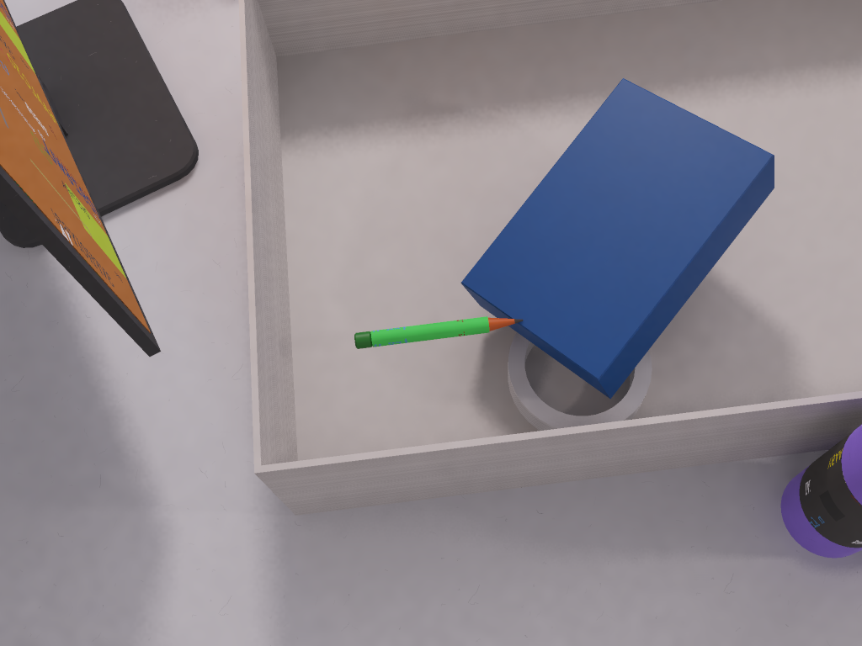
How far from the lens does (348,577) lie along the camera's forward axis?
609 millimetres

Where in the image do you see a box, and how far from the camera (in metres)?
(621, 233), 0.589 metres

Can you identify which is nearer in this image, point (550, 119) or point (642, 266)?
point (642, 266)

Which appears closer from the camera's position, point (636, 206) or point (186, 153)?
point (636, 206)

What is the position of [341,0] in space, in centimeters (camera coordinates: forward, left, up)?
(73.0, 7.2, 26.0)

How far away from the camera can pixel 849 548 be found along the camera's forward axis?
561 millimetres

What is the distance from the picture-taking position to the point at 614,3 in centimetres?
76.8

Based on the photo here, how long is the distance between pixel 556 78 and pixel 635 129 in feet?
0.550

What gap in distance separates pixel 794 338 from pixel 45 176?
50.6cm

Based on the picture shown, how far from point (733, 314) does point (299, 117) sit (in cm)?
38.1

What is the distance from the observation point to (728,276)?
67.6 cm

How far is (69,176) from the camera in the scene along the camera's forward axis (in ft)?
1.885

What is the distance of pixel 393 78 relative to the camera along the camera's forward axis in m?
0.767

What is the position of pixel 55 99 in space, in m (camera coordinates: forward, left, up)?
(0.771, 0.318, 0.190)

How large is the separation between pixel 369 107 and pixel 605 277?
0.282 m

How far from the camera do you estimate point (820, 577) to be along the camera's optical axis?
23.26 inches

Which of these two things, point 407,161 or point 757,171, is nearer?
point 757,171

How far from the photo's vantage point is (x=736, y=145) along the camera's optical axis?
0.582 metres
